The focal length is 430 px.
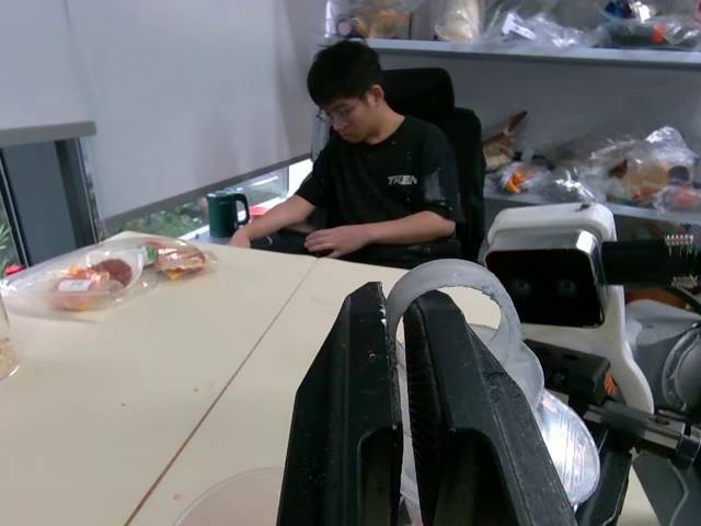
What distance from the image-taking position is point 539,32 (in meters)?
1.43

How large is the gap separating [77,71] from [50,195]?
0.841ft

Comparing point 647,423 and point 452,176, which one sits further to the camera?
point 452,176

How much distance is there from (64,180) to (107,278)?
18.58 inches

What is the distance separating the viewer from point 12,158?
33.78 inches

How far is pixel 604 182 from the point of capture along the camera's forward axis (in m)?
1.51

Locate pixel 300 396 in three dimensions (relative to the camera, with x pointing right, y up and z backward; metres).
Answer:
(-0.008, -0.021, -0.069)

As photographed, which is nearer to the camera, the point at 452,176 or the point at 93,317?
the point at 93,317

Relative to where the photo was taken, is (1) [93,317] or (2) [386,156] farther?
(2) [386,156]

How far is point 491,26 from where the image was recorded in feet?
4.84

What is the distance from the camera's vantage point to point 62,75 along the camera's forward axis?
0.82 m

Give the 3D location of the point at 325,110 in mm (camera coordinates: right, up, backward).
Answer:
(-64, 380, -1057)

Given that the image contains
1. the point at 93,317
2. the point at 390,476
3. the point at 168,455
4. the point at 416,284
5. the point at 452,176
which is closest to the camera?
the point at 390,476

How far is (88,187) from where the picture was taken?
2.933ft

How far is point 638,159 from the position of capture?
1478 mm

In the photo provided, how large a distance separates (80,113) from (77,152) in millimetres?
81

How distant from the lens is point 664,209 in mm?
1476

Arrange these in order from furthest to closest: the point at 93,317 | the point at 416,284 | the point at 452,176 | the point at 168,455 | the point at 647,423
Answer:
the point at 452,176 > the point at 93,317 > the point at 168,455 > the point at 647,423 > the point at 416,284

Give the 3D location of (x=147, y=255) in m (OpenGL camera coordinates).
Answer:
(-0.289, 0.012, -0.606)

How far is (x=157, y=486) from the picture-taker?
0.32 m

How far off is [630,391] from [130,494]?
1.089ft

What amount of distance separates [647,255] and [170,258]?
60.4 cm

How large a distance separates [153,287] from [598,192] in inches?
58.70
